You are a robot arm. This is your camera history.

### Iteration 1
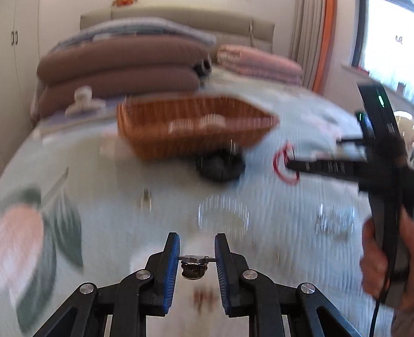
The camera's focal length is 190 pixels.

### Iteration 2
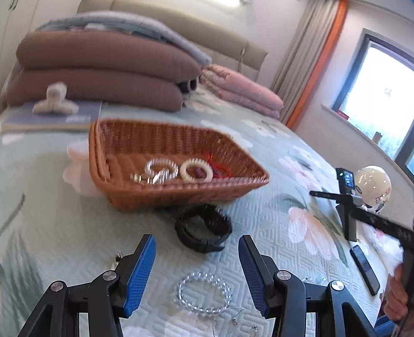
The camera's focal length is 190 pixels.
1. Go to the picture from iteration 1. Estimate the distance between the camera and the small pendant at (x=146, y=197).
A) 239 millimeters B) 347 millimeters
A

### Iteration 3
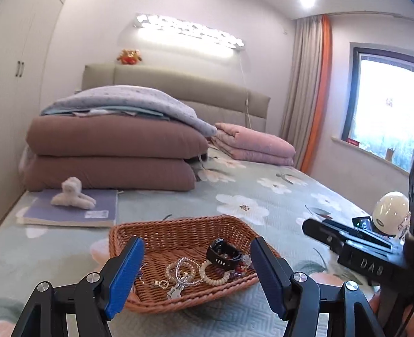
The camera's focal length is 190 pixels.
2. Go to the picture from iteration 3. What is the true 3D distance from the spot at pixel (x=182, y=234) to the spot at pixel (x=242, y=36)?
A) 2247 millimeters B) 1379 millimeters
A
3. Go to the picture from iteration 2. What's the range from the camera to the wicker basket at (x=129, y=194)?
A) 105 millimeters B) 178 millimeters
B
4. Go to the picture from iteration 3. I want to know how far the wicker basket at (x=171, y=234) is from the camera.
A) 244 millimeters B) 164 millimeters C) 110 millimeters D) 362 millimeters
D
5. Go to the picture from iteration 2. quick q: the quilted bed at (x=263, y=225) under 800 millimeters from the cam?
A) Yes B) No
A
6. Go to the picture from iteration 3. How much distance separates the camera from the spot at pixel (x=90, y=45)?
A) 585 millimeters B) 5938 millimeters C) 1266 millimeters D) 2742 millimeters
C
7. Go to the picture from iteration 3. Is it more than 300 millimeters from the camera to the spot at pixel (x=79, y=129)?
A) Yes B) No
A
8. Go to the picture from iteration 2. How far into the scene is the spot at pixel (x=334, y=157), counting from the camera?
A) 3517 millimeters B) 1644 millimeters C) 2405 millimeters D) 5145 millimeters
B
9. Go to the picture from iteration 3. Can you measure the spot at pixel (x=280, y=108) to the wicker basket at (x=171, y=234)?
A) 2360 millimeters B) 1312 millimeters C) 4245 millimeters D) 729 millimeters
A
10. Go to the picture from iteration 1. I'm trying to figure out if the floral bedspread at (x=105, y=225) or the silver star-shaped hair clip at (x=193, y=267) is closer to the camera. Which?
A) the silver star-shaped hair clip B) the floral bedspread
A
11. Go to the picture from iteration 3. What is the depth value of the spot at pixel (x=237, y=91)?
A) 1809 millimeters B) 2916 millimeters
A
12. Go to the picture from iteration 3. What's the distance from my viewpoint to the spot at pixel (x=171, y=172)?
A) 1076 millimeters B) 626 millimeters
B
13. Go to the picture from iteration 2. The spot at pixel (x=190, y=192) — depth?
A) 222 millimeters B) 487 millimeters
A
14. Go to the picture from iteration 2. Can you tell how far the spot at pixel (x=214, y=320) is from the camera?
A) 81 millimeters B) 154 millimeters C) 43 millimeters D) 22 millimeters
B
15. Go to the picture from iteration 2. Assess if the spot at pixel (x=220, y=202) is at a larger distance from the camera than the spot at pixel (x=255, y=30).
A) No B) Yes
A
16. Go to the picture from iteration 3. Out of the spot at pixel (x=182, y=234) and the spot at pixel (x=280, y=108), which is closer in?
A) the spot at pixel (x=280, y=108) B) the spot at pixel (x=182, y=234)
B
